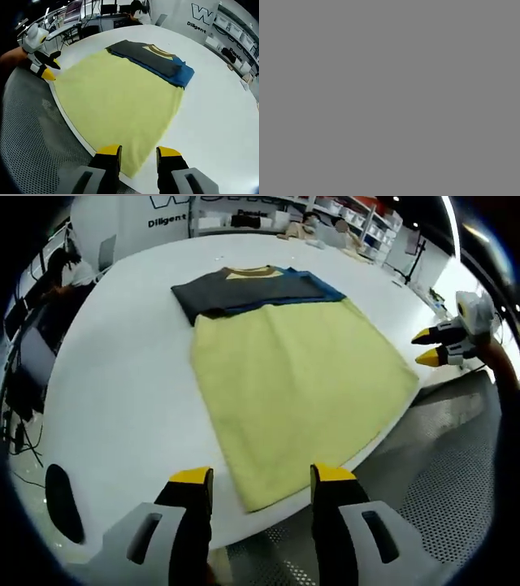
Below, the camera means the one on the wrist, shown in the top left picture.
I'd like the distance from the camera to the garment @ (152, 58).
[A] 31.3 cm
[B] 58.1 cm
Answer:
[A] 31.3 cm
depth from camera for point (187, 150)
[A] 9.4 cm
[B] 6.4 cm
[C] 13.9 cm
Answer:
[C] 13.9 cm
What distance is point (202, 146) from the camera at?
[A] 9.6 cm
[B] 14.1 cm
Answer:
[B] 14.1 cm
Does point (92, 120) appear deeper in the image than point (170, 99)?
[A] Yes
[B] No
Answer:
[B] No
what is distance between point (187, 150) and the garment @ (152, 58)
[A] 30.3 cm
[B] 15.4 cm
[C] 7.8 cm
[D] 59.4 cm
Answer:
[A] 30.3 cm
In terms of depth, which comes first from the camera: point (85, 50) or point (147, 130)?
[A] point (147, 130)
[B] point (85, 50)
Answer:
[A] point (147, 130)
